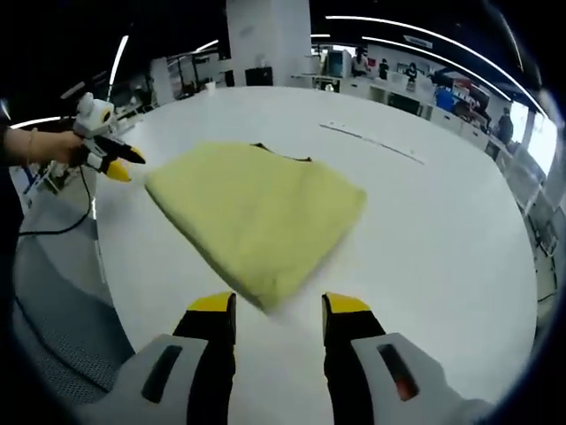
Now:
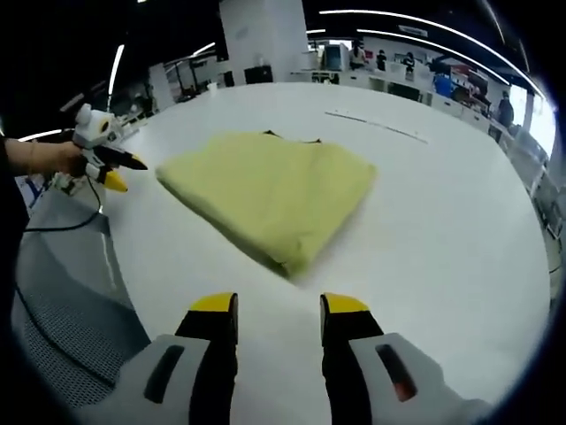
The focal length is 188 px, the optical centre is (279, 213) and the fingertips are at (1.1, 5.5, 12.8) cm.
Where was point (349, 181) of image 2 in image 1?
[335, 209]
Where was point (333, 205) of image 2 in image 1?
[315, 236]
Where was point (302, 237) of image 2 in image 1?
[278, 273]
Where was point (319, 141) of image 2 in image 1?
[309, 159]
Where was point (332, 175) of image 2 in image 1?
[318, 201]
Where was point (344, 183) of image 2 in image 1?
[329, 211]
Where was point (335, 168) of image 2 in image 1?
[322, 193]
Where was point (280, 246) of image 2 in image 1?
[257, 278]
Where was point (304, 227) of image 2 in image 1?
[283, 259]
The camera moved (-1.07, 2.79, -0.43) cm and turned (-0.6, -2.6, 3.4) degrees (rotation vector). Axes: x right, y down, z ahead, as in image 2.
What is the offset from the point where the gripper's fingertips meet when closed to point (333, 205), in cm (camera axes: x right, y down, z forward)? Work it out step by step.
In image 1: (315, 236)
Lens distortion: small
With the camera's turn undone = (315, 236) rotated by (0.6, 2.6, -3.4) degrees = (325, 232)
Parallax in y = 232 - 205 = 27 px
Pixels from centre = 232 - 213 = 19 px
Depth = (focal length * move down - pixels from centre * move ahead) / parallax = (188 * 2.79 - 19 * (-0.43)) / 27 = (524.52 - (-8.17)) / 27 = 532.69 / 27 = 19.7 cm
Right of the camera: about 5.9 cm
Down from the camera: about -0.8 cm
Offset = (right, down, depth) - fingertips = (5.9, -0.8, 19.7) - (1.1, 5.5, 12.8) = (4.8, -6.3, 6.9) cm
Between the fingers? no
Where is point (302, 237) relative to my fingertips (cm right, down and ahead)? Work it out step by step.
In image 1: (278, 273)
Lens distortion: small
With the camera's turn undone = (278, 273) rotated by (0.6, 2.6, -3.4) degrees = (290, 271)
Parallax in y = 271 - 237 = 34 px
Pixels from centre = 271 - 213 = 58 px
Depth = (focal length * move down - pixels from centre * move ahead) / parallax = (188 * 2.79 - 58 * (-0.43)) / 34 = (524.52 - (-24.94)) / 34 = 549.46 / 34 = 16.2 cm
Right of the camera = (x - centre x) * depth / focal length = (302 - 279) * 16.2 / 188 = 2.0 cm
Down from the camera = (y - centre y) * depth / focal length = (237 - 213) * 16.2 / 188 = 2.1 cm
Offset = (right, down, depth) - fingertips = (2.0, 2.1, 16.2) - (1.1, 5.5, 12.8) = (0.9, -3.4, 3.4) cm
Between the fingers? no
